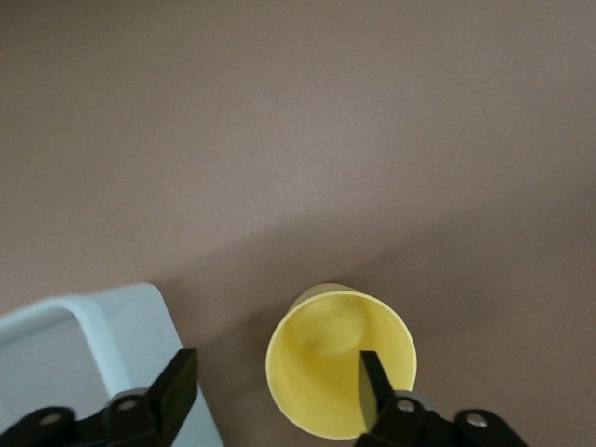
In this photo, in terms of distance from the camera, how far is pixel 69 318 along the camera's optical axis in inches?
10.26

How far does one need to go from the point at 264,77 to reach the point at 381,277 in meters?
0.166

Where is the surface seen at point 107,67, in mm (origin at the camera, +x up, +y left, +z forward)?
(113, 137, 253)

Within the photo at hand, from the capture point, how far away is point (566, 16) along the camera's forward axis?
0.253 m

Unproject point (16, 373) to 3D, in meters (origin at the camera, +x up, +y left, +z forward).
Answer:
(-0.108, 0.209, 0.263)

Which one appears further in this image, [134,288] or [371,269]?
[371,269]

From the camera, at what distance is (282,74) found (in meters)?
0.254

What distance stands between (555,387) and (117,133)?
370 millimetres

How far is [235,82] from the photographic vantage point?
254 mm

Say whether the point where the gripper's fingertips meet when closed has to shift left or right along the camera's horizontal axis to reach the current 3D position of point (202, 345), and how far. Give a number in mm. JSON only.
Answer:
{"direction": "left", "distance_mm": 62}

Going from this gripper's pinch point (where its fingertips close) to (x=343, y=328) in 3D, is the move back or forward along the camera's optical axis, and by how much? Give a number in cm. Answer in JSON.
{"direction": "forward", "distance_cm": 9.7}

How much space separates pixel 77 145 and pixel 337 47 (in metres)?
0.198

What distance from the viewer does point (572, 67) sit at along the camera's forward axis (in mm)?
254

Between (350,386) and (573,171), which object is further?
(573,171)

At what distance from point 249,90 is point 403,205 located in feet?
0.449

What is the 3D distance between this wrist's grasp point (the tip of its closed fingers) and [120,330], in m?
0.083

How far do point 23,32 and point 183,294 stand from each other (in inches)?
8.50

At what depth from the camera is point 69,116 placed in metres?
0.255

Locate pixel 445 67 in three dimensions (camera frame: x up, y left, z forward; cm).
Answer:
(11.4, -10.3, 25.4)

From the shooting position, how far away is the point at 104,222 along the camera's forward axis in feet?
0.849

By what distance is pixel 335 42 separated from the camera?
0.831 ft

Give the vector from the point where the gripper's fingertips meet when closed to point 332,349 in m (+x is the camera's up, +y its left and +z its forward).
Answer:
(-0.026, -0.034, 0.097)

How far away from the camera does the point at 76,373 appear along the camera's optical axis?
0.867ft

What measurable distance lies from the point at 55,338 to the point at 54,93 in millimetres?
177

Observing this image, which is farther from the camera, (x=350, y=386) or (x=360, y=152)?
(x=360, y=152)
